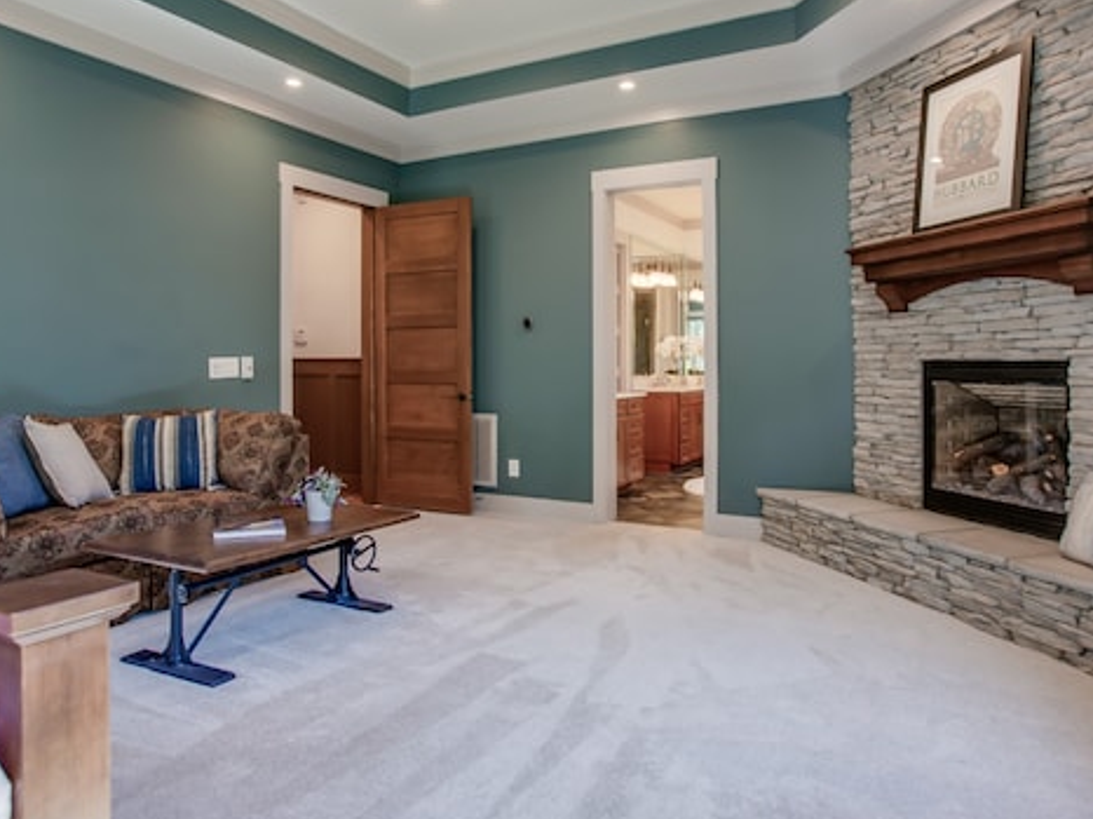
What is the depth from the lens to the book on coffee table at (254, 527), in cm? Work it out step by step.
Edge pixels: (213, 533), (286, 528)
Real size across the view ≈ 28.6 cm
Apparent size = √((286 - 213)² + (533 - 528)²) = 73 px
Focal length ≈ 760 px
Distance = focal length · real size / apparent size = 760 · 28.6 / 73 = 297.8 cm
